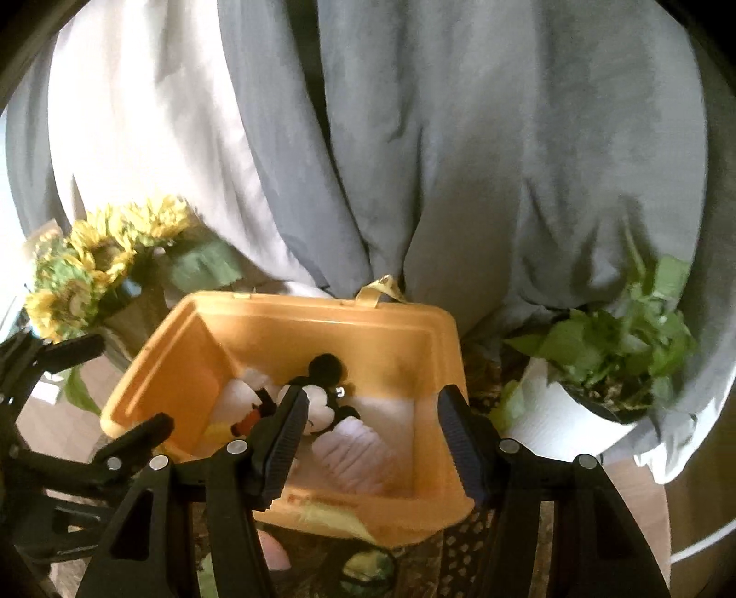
What's the range from the camera to the spot at (189, 353)? No need to be exact. Answer: 27cm
What's the distance between the spot at (196, 434) and the spot at (329, 438)? No need to be exact. Answer: 17cm
Which is closer to the camera if you compare the spot at (196, 434) and the spot at (253, 151)? Answer: The spot at (196, 434)
Which is at less depth: the spot at (234, 218) or the spot at (411, 308)? Answer: The spot at (411, 308)
depth from camera for the spot at (223, 370)
No need to be exact. Answer: 33cm
Compute the depth of the spot at (329, 438) in camera coordinates. No need to be exact. Answer: 26cm
In three-dimensional space, how far apart are the spot at (234, 218) and the spot at (253, 151)? No need to be exact. Answer: 10cm
